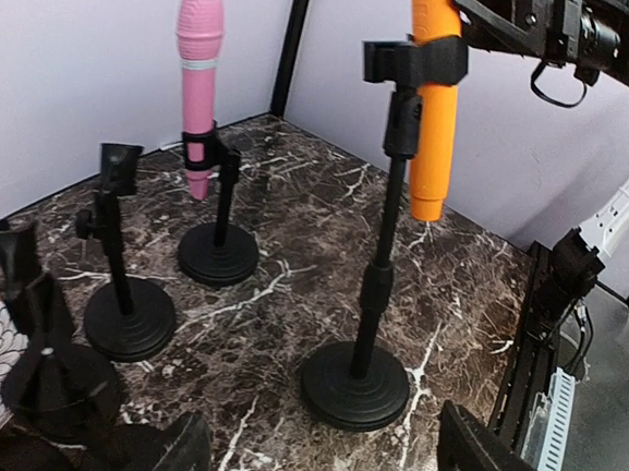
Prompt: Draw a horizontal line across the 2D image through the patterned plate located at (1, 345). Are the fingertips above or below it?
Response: below

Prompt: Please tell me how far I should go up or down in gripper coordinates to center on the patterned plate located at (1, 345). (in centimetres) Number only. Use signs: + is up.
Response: -14.9

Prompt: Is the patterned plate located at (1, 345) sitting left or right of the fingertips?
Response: left

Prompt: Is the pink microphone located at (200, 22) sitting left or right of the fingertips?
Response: left

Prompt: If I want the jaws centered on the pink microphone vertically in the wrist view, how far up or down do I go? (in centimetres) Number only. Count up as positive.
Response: 13.8

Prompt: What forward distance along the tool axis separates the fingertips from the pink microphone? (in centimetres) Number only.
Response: 25.8

